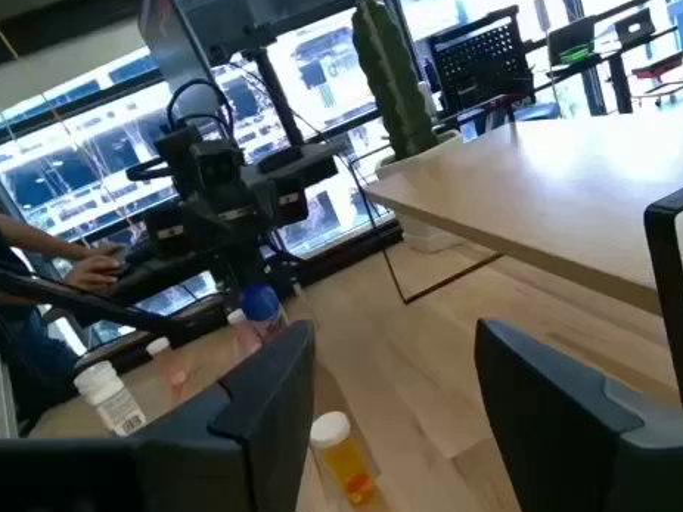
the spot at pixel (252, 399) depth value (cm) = 6.9
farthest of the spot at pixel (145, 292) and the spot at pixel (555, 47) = spot at pixel (555, 47)
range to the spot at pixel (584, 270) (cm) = 19.8
